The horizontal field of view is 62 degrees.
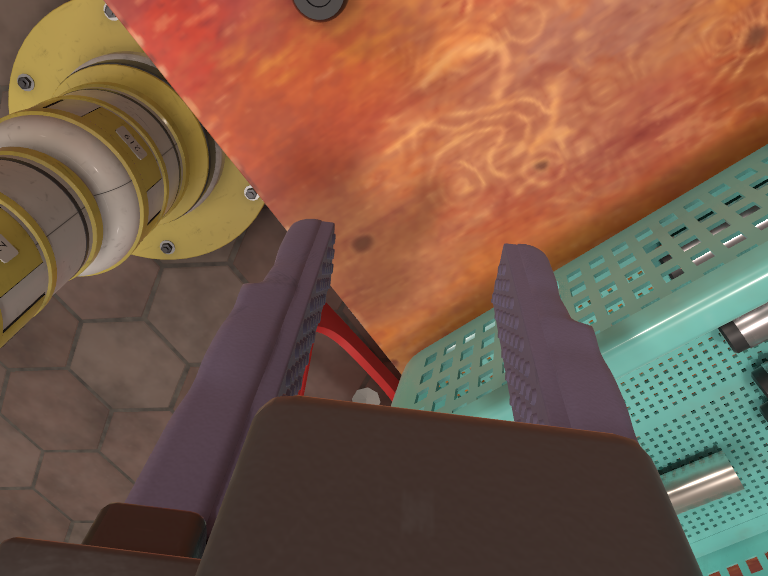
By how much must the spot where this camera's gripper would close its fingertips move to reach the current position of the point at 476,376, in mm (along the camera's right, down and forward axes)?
(32, 46, 114)

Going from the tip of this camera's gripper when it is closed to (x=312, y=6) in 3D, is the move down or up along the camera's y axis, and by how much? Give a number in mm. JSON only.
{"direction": "up", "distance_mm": 106}

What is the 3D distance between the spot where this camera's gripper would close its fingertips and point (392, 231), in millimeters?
156

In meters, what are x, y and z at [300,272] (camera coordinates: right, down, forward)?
(-0.018, -0.003, 0.137)

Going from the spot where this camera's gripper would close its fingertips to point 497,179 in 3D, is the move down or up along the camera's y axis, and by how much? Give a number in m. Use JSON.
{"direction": "up", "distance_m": 0.045}

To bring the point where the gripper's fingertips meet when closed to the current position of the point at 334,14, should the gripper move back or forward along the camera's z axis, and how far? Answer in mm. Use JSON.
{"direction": "forward", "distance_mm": 91}

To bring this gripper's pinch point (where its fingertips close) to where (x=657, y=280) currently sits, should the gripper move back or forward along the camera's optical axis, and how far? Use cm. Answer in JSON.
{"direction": "forward", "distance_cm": 8.2}

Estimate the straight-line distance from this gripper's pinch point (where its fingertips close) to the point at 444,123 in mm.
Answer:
145

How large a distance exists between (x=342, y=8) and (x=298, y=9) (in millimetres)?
18

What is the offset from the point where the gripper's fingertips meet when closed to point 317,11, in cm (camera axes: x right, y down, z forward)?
(-3.5, -10.4, 9.1)

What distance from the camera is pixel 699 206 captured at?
0.281m

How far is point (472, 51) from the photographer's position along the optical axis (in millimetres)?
280

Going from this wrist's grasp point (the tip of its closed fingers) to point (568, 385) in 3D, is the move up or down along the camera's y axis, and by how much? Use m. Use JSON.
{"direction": "down", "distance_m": 0.024}

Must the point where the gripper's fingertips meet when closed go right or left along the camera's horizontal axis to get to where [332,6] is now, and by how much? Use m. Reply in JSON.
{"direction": "left", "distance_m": 0.029}

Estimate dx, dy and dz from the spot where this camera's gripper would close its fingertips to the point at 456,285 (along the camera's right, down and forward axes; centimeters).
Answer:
(2.9, 0.6, 16.6)

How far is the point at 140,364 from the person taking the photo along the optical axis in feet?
4.174

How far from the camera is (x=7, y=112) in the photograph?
1.046 m

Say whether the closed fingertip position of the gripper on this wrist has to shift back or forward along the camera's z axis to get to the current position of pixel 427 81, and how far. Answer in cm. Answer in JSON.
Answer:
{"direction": "forward", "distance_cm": 11.8}
